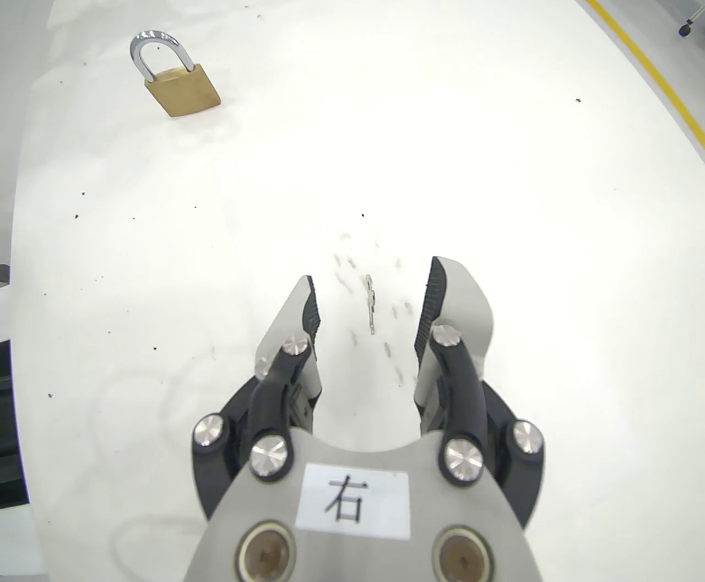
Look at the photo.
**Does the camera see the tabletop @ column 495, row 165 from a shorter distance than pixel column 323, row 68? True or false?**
true

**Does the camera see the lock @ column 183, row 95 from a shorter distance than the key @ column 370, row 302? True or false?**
false

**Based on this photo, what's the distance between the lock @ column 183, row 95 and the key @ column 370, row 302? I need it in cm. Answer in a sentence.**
In the real scene, the lock @ column 183, row 95 and the key @ column 370, row 302 are separated by 23 cm, point to point.

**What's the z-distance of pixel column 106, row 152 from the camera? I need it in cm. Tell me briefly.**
Pixel column 106, row 152 sits 21 cm from the camera.

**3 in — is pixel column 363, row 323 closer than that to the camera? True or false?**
false

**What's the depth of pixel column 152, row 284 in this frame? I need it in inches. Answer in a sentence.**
The camera sees pixel column 152, row 284 at a depth of 7 in.

